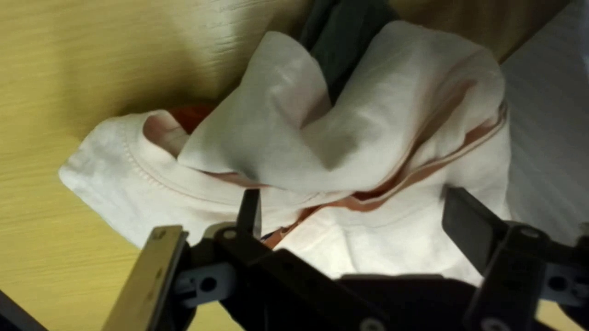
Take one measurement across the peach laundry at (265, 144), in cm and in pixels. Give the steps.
Physical size ~ 22.3 cm
Endpoints: (87, 135), (510, 157)
Size in pixels = sqrt((510 - 87)**2 + (157 - 135)**2) = 424 px
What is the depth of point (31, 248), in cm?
31.5
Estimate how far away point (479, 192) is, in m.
0.16
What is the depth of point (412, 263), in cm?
19.1
